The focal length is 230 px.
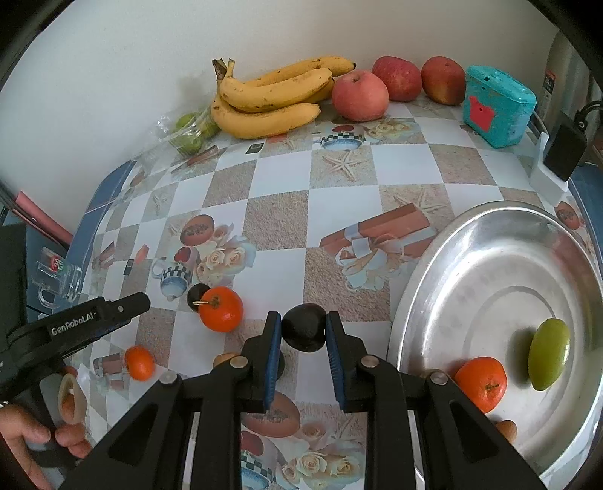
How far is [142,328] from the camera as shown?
211mm

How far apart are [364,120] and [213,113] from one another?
217mm

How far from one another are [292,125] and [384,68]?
0.158m

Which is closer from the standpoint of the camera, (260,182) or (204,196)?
(260,182)

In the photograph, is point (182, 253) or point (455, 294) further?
point (182, 253)

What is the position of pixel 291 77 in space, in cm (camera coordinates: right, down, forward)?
(-1.2, -25.0, 24.6)

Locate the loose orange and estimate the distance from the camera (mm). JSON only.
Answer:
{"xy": [221, 309], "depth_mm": 161}

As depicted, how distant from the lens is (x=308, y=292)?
0.582ft

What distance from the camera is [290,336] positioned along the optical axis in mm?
119

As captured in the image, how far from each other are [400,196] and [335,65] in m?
0.212

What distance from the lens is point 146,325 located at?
0.693ft

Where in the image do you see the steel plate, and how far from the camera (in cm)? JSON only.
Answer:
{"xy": [415, 302], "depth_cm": 12.3}

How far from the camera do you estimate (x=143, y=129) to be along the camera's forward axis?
0.393 metres

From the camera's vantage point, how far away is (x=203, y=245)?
23.0 centimetres

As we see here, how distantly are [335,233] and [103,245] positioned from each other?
1.366 ft

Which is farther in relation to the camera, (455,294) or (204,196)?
(204,196)

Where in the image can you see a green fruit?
(548, 352)

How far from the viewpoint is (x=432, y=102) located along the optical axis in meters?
0.238

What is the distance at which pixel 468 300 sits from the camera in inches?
5.36

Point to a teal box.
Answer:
[498,106]

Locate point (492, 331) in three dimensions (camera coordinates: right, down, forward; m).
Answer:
(0.143, 0.053, 0.122)
